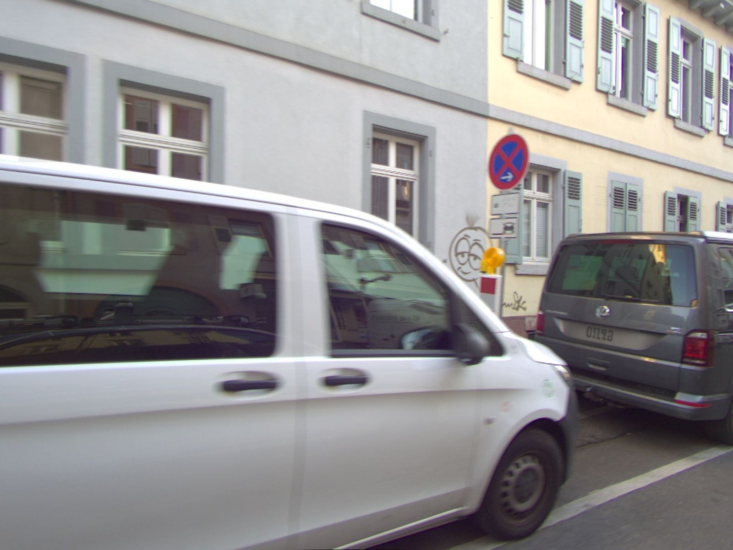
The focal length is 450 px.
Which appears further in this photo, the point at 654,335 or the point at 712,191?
the point at 712,191

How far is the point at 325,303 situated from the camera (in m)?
1.92

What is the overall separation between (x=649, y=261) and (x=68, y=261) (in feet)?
15.4

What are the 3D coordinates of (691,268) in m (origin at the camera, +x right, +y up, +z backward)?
(2.90, 0.05, -4.11)

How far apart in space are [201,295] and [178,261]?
201 millimetres

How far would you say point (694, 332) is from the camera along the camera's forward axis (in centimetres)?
406

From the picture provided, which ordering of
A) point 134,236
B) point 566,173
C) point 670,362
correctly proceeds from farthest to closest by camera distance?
point 566,173 > point 670,362 > point 134,236

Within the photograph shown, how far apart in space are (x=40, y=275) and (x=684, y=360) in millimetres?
4795

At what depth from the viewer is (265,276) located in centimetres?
170

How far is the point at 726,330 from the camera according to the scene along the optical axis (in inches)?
164

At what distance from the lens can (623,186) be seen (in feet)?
32.5

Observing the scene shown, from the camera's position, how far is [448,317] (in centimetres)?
242

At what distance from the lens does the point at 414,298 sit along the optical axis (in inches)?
90.7

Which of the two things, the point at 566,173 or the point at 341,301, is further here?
the point at 566,173

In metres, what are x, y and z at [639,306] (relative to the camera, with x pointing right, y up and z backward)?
(2.59, -0.29, -4.37)

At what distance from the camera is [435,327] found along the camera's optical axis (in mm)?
2437

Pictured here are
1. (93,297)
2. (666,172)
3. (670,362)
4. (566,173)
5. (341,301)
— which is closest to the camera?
(93,297)

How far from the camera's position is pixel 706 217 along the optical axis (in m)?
12.1

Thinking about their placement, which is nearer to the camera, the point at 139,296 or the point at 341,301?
the point at 139,296

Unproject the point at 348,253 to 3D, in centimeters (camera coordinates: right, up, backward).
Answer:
(-8, 9, -195)

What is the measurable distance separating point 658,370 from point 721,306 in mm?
845

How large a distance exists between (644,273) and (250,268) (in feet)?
13.3

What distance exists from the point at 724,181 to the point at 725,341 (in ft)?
36.7
